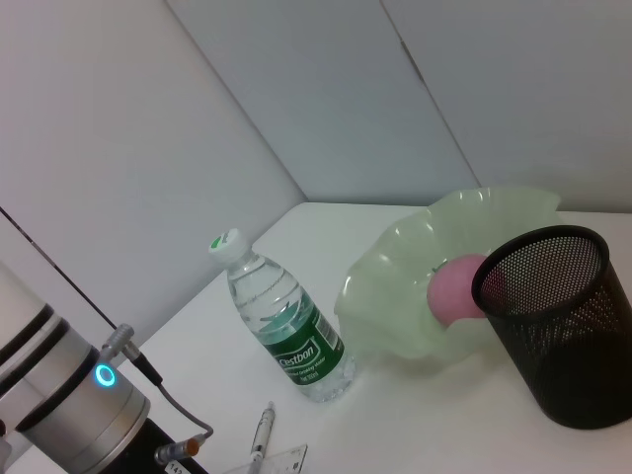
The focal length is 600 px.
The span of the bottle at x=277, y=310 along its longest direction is 18.0 centimeters.
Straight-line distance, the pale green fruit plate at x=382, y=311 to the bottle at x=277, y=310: 11.7 centimeters.
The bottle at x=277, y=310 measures 5.8 centimeters across.
